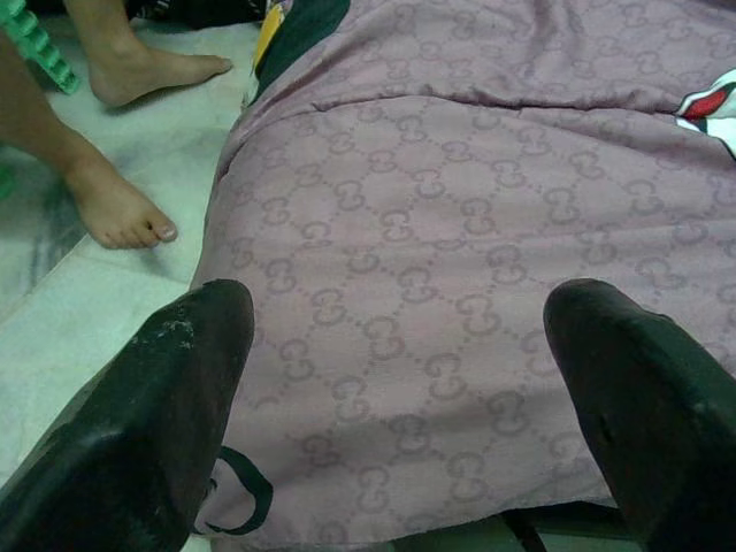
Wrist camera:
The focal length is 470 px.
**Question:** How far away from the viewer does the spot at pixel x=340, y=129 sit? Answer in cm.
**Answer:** About 22.1cm.

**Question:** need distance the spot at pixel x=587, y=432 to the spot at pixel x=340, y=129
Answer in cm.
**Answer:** About 17.6cm.

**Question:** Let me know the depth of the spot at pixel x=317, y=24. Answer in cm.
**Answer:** About 28.8cm.

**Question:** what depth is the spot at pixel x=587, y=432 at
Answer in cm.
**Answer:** About 8.5cm.

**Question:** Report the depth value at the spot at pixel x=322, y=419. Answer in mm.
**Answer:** About 153mm.

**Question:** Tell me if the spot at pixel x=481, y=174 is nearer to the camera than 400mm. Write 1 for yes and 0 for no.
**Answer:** 1

